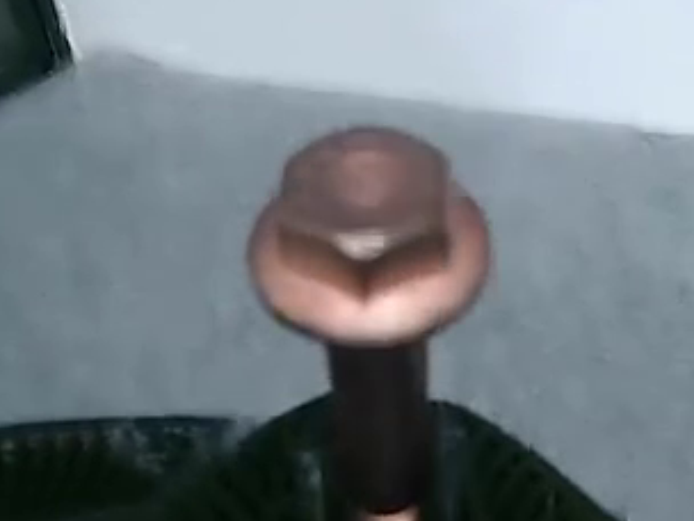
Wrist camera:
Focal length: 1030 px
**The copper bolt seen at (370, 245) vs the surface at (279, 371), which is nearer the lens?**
copper bolt seen at (370, 245)

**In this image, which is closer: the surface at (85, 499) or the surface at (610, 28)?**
surface at (85, 499)

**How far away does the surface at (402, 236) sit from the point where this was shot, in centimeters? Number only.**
8.5

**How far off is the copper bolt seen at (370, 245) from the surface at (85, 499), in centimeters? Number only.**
7.9

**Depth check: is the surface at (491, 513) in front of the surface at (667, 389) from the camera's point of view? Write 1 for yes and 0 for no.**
1

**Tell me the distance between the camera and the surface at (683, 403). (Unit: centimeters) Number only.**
34.1

